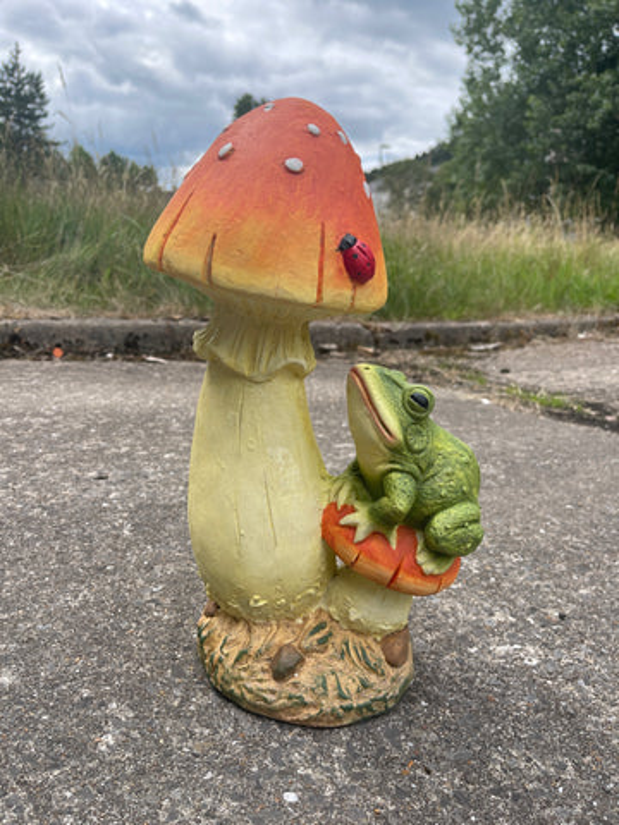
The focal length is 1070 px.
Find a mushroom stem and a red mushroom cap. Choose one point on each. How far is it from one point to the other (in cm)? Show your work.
Mushroom stem: pixel (258, 473), depth ≈ 77.5 cm
Red mushroom cap: pixel (274, 215), depth ≈ 72.1 cm
Difference in the image plane ≈ 17.8 cm
Depth difference = 77.5 - 72.1 = 5.4 cm
Total distance = sqrt(difference in the image plane^2 + depth difference^2) = sqrt(17.8^2 + 5.4^2) = 18.6 cm
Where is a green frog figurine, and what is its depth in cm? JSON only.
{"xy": [408, 470], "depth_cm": 75.7}
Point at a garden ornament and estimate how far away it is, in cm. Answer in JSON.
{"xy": [269, 449], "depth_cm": 77.8}
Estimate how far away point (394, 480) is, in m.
0.751
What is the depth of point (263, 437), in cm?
77.6
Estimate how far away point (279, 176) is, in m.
0.733
